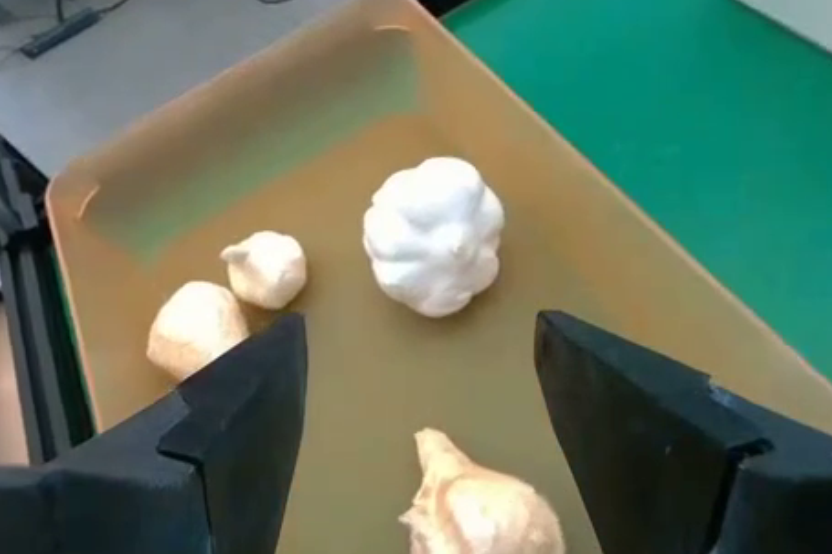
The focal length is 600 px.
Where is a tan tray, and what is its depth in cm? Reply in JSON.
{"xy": [267, 154], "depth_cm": 30.7}
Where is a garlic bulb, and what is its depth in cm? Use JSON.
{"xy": [434, 220], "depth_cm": 22.1}
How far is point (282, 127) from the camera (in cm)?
30.1
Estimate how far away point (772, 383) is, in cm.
16.4
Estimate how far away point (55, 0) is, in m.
2.274
